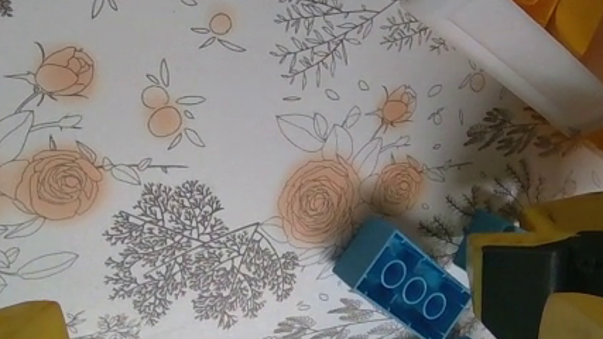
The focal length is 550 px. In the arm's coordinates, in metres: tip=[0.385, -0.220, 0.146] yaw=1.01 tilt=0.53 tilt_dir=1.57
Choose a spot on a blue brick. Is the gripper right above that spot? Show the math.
Blue brick: pixel (383, 267)
Spot straight below the gripper: (148, 161)
Offset right in the image ≈ 0.091 m
Offset up in the image ≈ -0.055 m
Image right, in the arm's axes = (cos(yaw), sin(yaw)) = (cos(1.01), sin(1.01)) = (0.532, 0.847)
Image up, in the arm's axes = (-sin(yaw), cos(yaw)) = (-0.847, 0.532)
Move = offset right × image right + offset up × image up = 0.091 × (0.532, 0.847) + (-0.055) × (-0.847, 0.532) = (0.095, 0.048) m
Goal = tip + move = (0.385, -0.220) + (0.095, 0.048) = (0.480, -0.172) m
Length of the move = √(0.095² + 0.048²) = 0.106 m
Lined up (within 0.02 m)? 0.106 ≥ 0.02, so no
